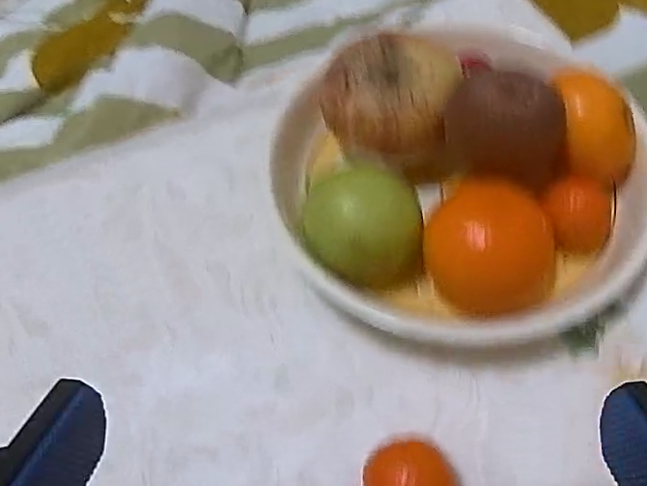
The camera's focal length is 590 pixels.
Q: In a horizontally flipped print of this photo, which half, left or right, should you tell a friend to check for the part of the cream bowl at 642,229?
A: left
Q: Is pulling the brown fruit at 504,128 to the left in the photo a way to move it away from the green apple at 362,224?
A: no
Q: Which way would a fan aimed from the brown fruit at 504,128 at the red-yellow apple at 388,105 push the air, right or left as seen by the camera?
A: left
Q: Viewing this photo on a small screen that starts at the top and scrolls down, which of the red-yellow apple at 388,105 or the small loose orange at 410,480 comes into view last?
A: the small loose orange
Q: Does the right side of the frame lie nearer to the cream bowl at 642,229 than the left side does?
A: yes
